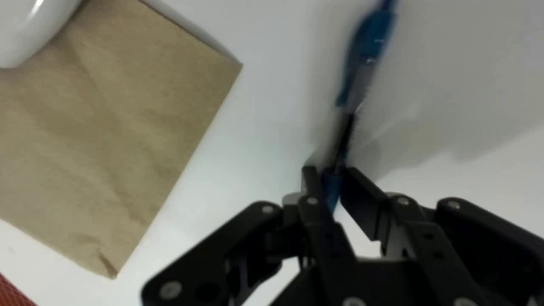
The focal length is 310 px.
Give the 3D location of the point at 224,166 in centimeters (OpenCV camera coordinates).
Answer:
(-2.8, 0.7, 17.4)

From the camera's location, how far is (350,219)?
18.2cm

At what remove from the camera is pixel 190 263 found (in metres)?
0.092

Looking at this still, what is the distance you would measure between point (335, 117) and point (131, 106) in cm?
10.7

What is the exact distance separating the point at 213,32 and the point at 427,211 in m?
0.123

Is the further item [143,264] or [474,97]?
[143,264]

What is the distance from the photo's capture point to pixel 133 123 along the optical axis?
16.8 centimetres

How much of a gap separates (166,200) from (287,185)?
0.073 m

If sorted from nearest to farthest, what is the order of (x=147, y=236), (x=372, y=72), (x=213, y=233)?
(x=213, y=233)
(x=372, y=72)
(x=147, y=236)

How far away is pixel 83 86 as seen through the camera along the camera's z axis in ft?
0.533

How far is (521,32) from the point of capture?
0.446 feet

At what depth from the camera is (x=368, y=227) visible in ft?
0.447

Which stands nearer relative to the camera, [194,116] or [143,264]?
[194,116]

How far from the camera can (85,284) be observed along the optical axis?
21.4cm

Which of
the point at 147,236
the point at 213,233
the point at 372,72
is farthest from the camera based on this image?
the point at 147,236

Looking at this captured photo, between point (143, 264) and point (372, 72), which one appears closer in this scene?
point (372, 72)

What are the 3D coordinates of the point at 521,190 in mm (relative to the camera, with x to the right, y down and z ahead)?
(129, 19, 163)

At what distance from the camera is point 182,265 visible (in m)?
0.091

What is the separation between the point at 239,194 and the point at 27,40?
12.2cm

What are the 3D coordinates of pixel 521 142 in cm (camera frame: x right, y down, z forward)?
(12.2, -0.6, 15.4)

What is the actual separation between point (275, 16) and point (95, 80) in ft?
0.320

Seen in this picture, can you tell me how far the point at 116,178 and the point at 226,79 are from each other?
88 millimetres

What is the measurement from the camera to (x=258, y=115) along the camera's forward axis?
0.162 m
